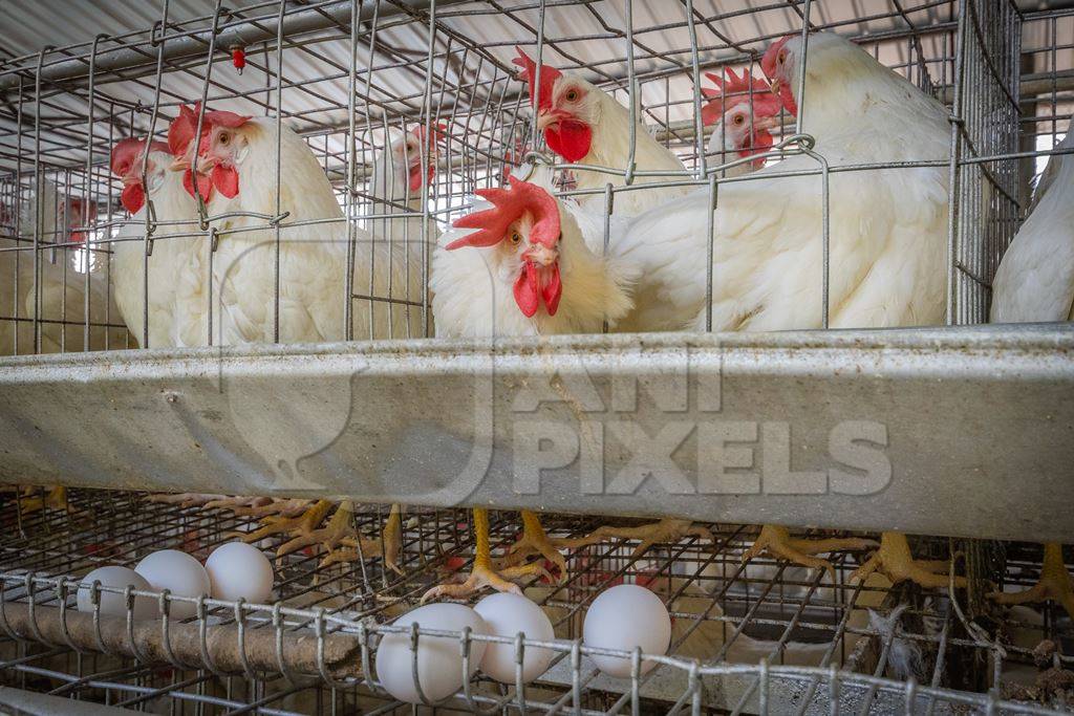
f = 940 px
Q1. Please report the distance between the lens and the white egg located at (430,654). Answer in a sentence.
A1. Measured from the camera, the white egg located at (430,654) is 47.8cm away.

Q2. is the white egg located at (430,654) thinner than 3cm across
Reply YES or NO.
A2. NO

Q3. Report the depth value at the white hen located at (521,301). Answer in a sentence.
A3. The white hen located at (521,301) sits 58.6cm from the camera.

